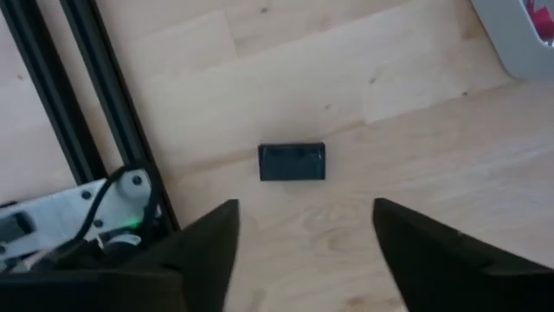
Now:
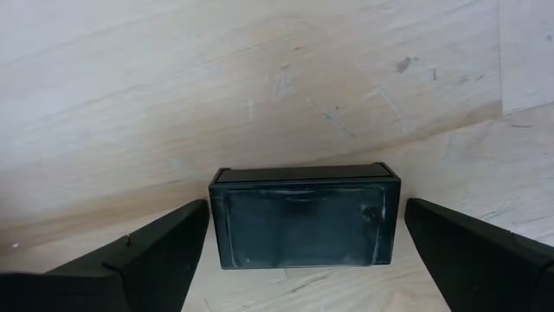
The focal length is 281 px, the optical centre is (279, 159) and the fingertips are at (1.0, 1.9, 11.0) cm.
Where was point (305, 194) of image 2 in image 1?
[292, 149]
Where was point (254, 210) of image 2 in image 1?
[273, 155]
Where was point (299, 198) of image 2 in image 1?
[290, 150]
